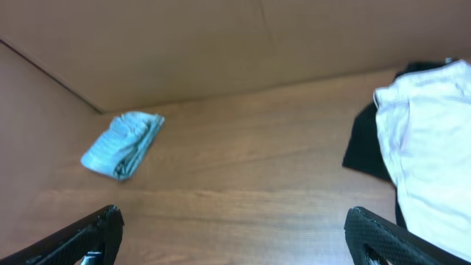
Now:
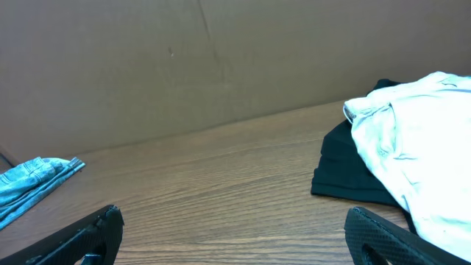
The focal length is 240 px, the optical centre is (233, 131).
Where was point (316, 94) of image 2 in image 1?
[353, 66]
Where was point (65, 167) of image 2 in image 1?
[153, 123]
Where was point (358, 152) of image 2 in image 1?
[377, 135]
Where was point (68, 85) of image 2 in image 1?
[143, 61]
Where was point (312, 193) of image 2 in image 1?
[343, 165]
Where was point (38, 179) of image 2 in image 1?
[141, 135]
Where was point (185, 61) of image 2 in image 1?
[243, 44]
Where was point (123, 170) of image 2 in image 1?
[199, 128]
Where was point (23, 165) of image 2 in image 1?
[120, 121]
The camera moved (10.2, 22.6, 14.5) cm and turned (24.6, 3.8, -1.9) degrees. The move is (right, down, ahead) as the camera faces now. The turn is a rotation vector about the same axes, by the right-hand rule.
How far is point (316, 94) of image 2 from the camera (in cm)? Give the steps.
Match in image 1: (353, 66)
Lens distortion: small
With the camera's turn undone = (353, 66) rotated by (-24.6, -3.8, 1.9) degrees = (332, 175)
Parallax in y = 175 − 94 = 81 px
Pixels from centre = 175 − 131 = 44 px
Depth = (focal length × move down − pixels from centre × move ahead) ÷ parallax = (240 × 22.6 − 44 × 14.5) ÷ 81 = (5424 − 638) ÷ 81 = 4786 ÷ 81 = 59.1 cm
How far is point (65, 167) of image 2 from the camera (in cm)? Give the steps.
Match in image 1: (153, 123)
Lens distortion: small
With the camera's turn undone = (153, 123) rotated by (-24.6, -3.8, 1.9) degrees = (126, 229)
Parallax in y = 229 − 167 = 62 px
Pixels from centre = 229 − 131 = 98 px
Depth = (focal length × move down − pixels from centre × move ahead) ÷ parallax = (240 × 22.6 − 98 × 14.5) ÷ 62 = (5424 − 1421) ÷ 62 = 4003 ÷ 62 = 64.6 cm
